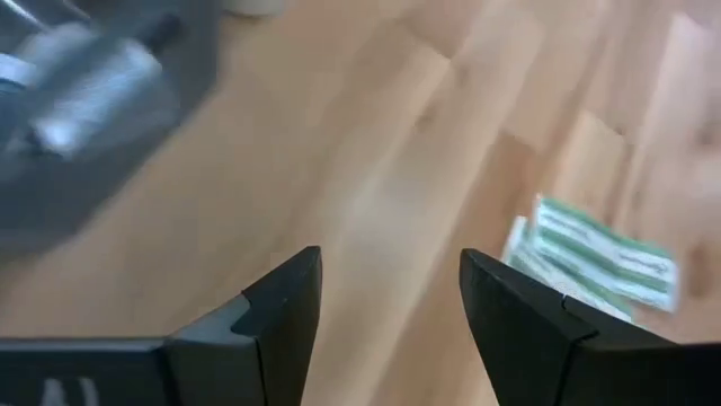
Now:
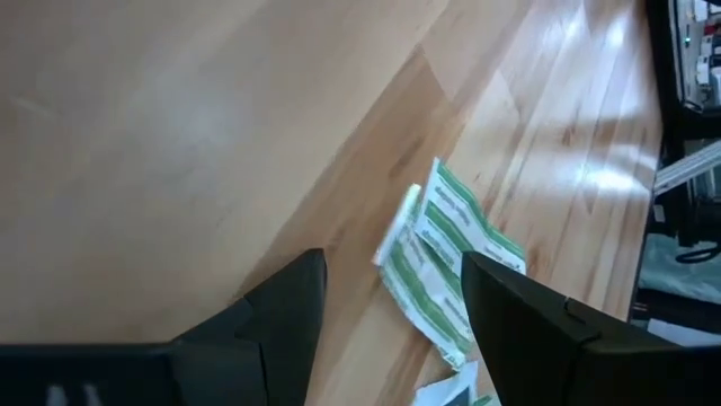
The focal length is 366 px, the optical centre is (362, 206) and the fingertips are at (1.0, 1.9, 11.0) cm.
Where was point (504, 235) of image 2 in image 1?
[640, 241]
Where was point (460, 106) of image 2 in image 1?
[551, 152]
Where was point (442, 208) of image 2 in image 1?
[554, 228]
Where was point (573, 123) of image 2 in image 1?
[709, 119]
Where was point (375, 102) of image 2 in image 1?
[480, 175]
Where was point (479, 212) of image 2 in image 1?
[599, 226]
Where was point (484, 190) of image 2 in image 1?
[600, 206]
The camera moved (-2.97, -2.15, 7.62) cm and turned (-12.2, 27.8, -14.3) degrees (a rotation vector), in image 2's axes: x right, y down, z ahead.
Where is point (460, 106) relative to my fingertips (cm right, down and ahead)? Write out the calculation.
Match in image 1: (551, 152)
Lens distortion: small
Corrected for the turn = (551, 152) rotated by (12.2, -27.8, 14.3) degrees = (379, 104)
Parallax in x = 379 - 460 = -81 px
Pixels from centre = 379 - 362 = 17 px
Depth = (focal length × move right - pixels from centre × move ahead) / parallax = (366 × (-2.97) - 17 × 7.62) / (-81) = (-1087.02 - 129.54) / (-81) = -1216.56 / (-81) = 15.0 cm
Right of the camera = (x - centre x) × depth / focal length = (460 - 362) × 15.0 / 366 = 4.0 cm
Down from the camera = (y - centre y) × depth / focal length = (106 - 206) × 15.0 / 366 = -4.1 cm
From the fingertips = (right, down, depth) - fingertips = (4.0, -4.1, 15.0) - (1.0, 1.9, 11.0) = (3.0, -6.0, 4.0) cm
If I closed now, would that point be between the fingertips? no
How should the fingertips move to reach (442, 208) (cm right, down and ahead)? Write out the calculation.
Match in image 1: (554, 228)
Lens distortion: small
Corrected for the turn = (554, 228) rotated by (12.2, -27.8, 14.3) degrees = (362, 172)
Parallax in x = 362 - 442 = -80 px
Pixels from centre = 362 - 362 = 0 px
Depth = (focal length × move right - pixels from centre × move ahead) / parallax = (366 × (-2.97) - 0 × 7.62) / (-80) = (-1087.02 - 0) / (-80) = -1087.02 / (-80) = 13.6 cm
Right of the camera = (x - centre x) × depth / focal length = (442 - 362) × 13.6 / 366 = 3.0 cm
Down from the camera = (y - centre y) × depth / focal length = (208 - 206) × 13.6 / 366 = 0.1 cm
From the fingertips = (right, down, depth) - fingertips = (3.0, 0.1, 13.6) - (1.0, 1.9, 11.0) = (2.0, -1.8, 2.6) cm
If I closed now, would that point be between the fingertips? no
